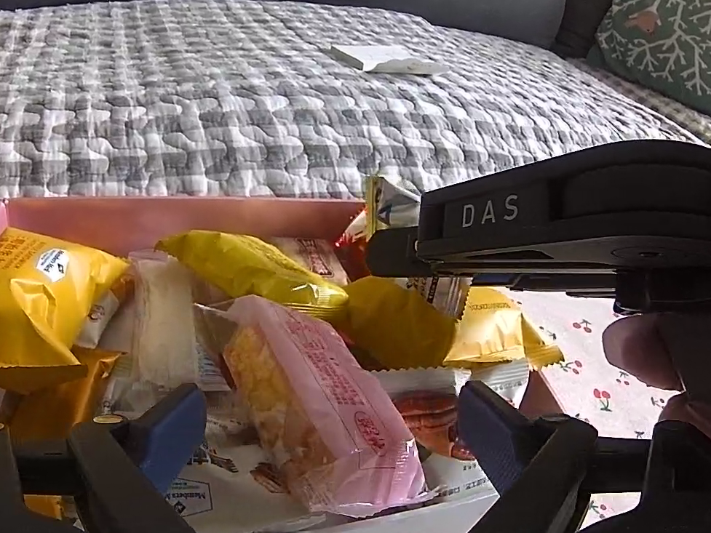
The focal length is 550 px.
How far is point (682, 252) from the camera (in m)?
0.089
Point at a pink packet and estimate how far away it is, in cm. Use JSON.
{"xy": [338, 439], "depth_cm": 14.6}
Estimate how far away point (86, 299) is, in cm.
21.7
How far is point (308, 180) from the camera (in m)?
0.346
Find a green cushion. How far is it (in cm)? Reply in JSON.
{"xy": [690, 29], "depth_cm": 79.4}
